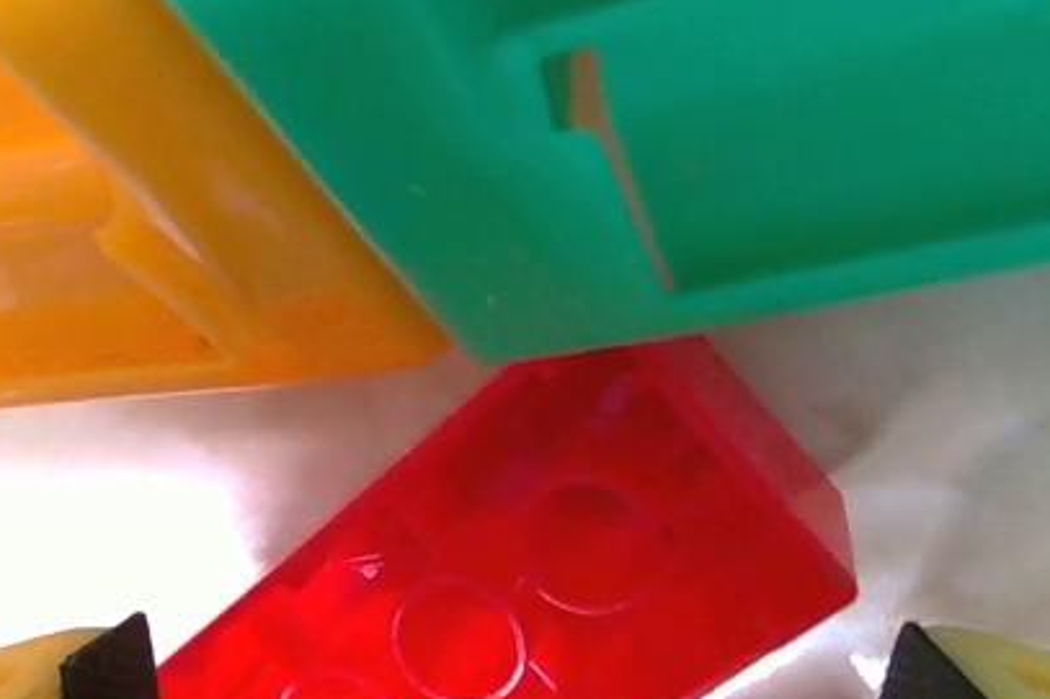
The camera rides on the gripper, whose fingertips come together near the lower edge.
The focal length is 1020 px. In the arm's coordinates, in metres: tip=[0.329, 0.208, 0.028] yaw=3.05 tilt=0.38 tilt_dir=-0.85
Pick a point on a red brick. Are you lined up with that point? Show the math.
Red brick: pixel (509, 633)
Going straight down, the gripper lands at: (515, 678)
Gap right in the image ≈ 0.000 m
Gap up in the image ≈ 0.005 m
Image right, in the arm's axes = (cos(yaw), sin(yaw)) = (cos(3.05), sin(3.05)) = (-0.996, 0.091)
Image up, in the arm's axes = (-sin(yaw), cos(yaw)) = (-0.091, -0.996)
Move = gap right × image right + gap up × image up = 0.000 × (-0.996, 0.091) + 0.005 × (-0.091, -0.996) = (0.000, -0.005) m
Target = tip + move = (0.329, 0.208) + (0.000, -0.005) = (0.329, 0.203) m
Distance to move = √(0.000² + (-0.005)²) = 0.005 m
Lined up (within 0.02 m)? 0.005 < 0.02, so yes
